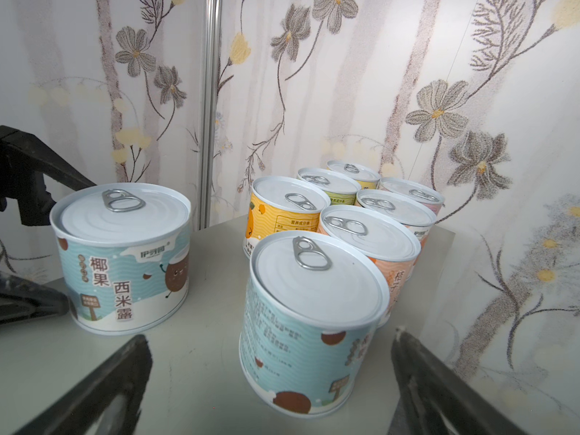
How far away from the viewer does the silver-lidded can seen at (120, 225) sit? Tell me briefly. Answer: I'd estimate 13.5 cm.
Along the approach direction, how far must the gripper still advance to reach the light blue can seen at (318, 293)? Tell me briefly. Answer: About 2.8 cm along the axis.
Which way is the silver-lidded can seen at (120, 225), left or right of the gripper jaws? Tell me briefly. Answer: Left, I think.
I need to center on the light blue can seen at (318, 293). Shift left or right? Tell me briefly. Answer: I'd say right.
